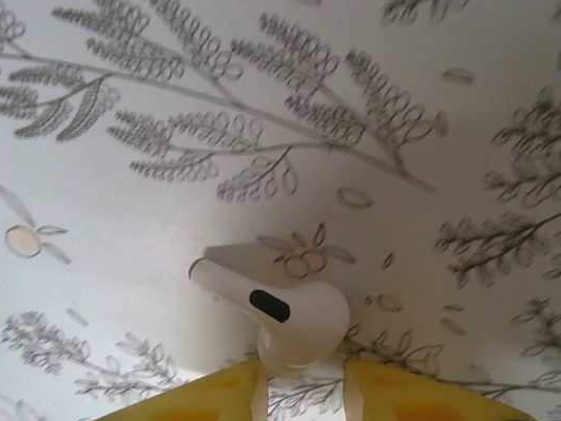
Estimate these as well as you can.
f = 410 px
tip-to-tiny white plastic earbud offset: Left by 1 mm, up by 19 mm, back by 2 mm
